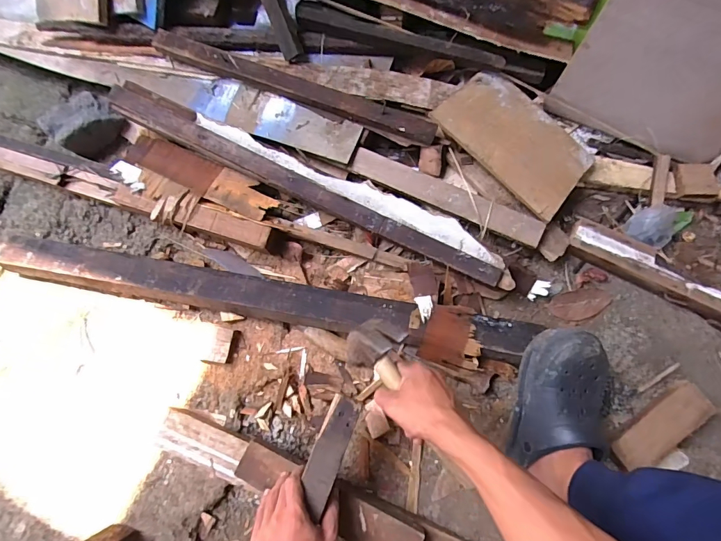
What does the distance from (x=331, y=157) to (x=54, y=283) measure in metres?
0.549

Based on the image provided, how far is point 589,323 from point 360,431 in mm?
437

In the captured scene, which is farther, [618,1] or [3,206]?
[3,206]

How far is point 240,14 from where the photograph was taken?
79.7 cm

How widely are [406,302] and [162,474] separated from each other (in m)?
0.483

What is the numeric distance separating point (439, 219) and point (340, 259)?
19.9 cm

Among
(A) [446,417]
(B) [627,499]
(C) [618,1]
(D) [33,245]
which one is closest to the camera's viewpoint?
(A) [446,417]

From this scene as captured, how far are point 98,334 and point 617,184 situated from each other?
3.173 feet

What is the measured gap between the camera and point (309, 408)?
2.301ft

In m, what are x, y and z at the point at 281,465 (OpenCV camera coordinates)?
(-0.116, 0.286, 0.603)

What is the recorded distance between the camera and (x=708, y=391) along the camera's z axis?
2.205ft

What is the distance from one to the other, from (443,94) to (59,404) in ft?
2.830

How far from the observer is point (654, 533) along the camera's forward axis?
414mm

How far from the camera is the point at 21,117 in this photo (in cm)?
86.7

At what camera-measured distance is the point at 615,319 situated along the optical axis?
71.5 centimetres

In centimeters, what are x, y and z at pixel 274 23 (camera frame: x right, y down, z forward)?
(-15.4, -44.1, 73.4)

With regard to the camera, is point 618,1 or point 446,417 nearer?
point 446,417

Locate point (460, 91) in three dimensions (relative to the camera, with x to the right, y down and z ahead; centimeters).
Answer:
(17.9, -32.0, 73.6)

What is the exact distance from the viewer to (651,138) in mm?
743

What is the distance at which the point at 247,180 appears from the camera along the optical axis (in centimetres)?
73.2

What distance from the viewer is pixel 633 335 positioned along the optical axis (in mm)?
704

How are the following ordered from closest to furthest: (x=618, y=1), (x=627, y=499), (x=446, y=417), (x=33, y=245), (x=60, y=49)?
(x=446, y=417)
(x=627, y=499)
(x=618, y=1)
(x=33, y=245)
(x=60, y=49)

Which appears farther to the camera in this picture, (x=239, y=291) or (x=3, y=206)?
(x=3, y=206)
